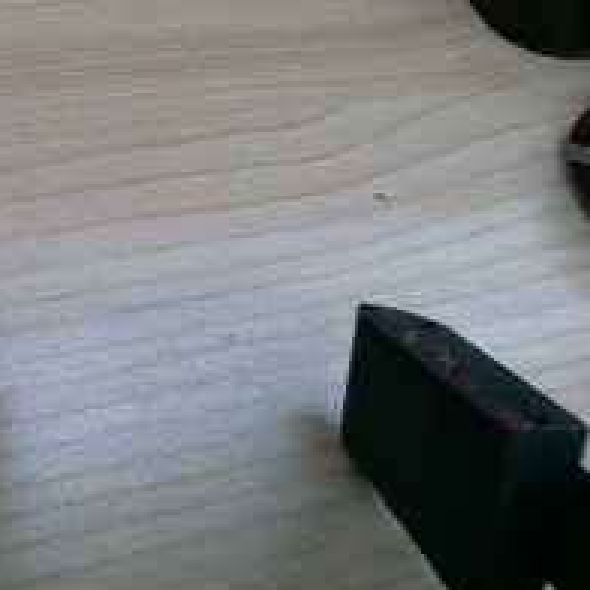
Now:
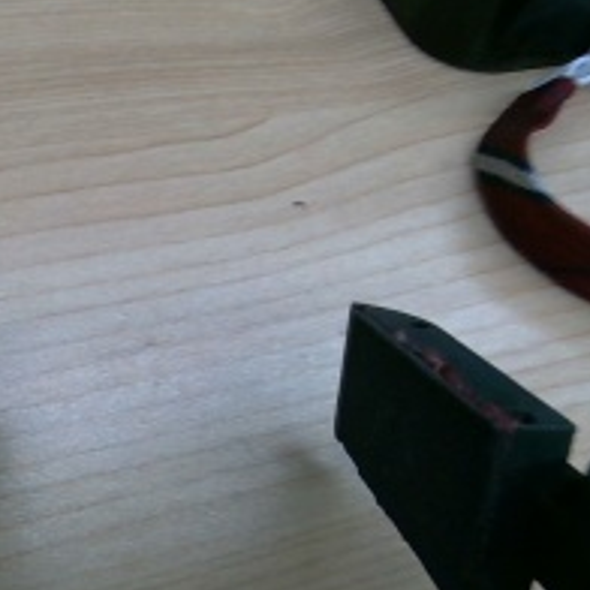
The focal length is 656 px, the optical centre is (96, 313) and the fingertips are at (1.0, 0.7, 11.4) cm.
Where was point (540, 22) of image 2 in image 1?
out of view
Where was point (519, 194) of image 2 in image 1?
out of view
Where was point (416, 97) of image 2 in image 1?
[500, 85]
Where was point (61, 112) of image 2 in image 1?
[128, 100]
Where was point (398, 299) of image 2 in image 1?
[492, 296]
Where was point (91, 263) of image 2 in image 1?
[166, 256]
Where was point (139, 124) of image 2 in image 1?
[210, 113]
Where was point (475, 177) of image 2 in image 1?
[567, 168]
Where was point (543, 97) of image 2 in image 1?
out of view
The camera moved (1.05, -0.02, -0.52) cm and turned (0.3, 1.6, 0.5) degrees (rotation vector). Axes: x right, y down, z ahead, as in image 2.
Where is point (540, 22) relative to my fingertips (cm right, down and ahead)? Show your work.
Same point in image 1: out of view, so can't triangulate
Estimated depth ≈ 14.9 cm
Right of the camera = (x - centre x) × depth / focal length = (540 - 96) × 14.9 / 656 = 10.1 cm
Down from the camera = (y - centre y) × depth / focal length = (22 - 313) × 14.9 / 656 = -6.6 cm
Offset = (right, down, depth) - fingertips = (10.1, -6.6, 14.9) - (1.0, 0.7, 11.4) = (9.1, -7.3, 3.5) cm
Would the fingertips close on that exact spot? no
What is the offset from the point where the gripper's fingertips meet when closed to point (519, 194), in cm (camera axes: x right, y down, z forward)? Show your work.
Same point in image 1: out of view, so can't triangulate
Estimated depth ≈ 13.0 cm
Right of the camera = (x - centre x) × depth / focal length = (519 - 96) × 13.0 / 656 = 8.4 cm
Down from the camera = (y - centre y) × depth / focal length = (194 - 313) × 13.0 / 656 = -2.4 cm
Offset = (right, down, depth) - fingertips = (8.4, -2.4, 13.0) - (1.0, 0.7, 11.4) = (7.4, -3.1, 1.6) cm
Would the fingertips close on that exact spot? no
